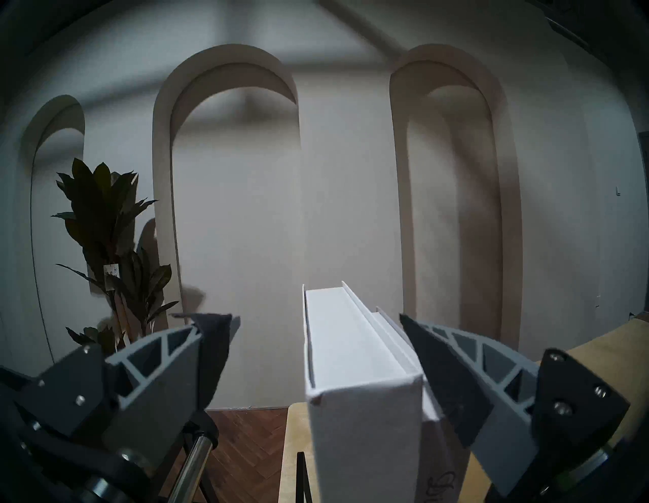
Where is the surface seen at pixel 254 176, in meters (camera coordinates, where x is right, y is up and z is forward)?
(-0.387, 0.435, 1.418)

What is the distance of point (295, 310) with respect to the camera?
1481mm

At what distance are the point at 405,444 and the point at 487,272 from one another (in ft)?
5.933

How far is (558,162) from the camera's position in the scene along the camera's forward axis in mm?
1331

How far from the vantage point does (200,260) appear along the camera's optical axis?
1.440 m

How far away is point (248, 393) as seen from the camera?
1507 millimetres

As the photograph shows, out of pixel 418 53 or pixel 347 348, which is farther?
pixel 418 53

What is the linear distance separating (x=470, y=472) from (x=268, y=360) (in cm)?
138.0

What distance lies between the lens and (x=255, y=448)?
1174 millimetres

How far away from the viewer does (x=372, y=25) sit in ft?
3.992

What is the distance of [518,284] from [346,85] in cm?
154.1

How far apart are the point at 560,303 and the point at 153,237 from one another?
2519mm

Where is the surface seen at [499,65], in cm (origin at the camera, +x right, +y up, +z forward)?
(113.8, 118.9, 127.3)

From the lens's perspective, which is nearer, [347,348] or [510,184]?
[347,348]

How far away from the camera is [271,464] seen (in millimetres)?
1062

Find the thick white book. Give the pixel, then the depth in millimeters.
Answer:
[362,404], 78 millimeters

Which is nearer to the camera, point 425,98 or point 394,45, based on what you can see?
point 394,45

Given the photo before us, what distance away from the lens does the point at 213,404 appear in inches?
59.21
